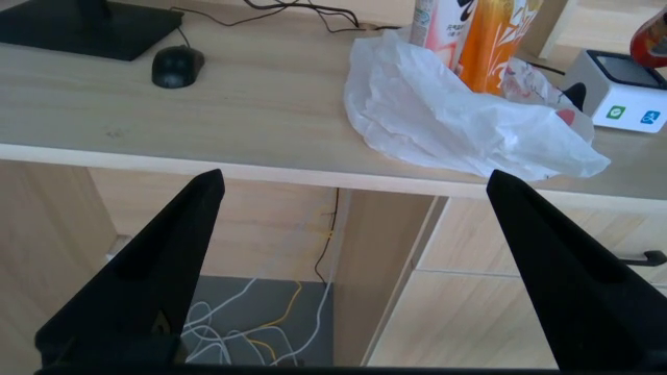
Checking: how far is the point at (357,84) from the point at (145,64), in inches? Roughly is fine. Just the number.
11
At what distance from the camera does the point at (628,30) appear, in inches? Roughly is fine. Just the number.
28
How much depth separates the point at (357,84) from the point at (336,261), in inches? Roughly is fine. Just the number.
29
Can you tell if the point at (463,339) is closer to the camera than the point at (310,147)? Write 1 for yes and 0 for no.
0
